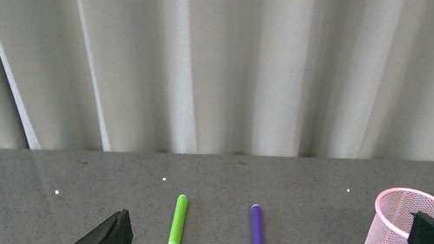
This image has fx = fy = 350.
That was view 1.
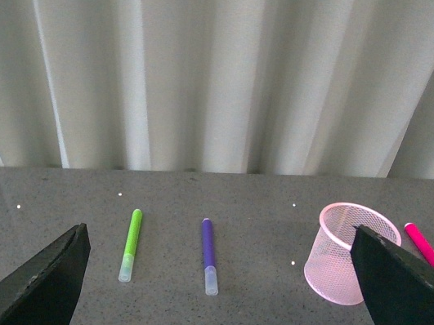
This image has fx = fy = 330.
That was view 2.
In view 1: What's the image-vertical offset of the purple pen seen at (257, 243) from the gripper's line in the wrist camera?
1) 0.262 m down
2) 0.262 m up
1
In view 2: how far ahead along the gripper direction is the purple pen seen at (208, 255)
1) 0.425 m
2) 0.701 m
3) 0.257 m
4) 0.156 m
3
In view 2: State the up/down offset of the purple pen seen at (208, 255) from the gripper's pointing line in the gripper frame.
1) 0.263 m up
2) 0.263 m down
2
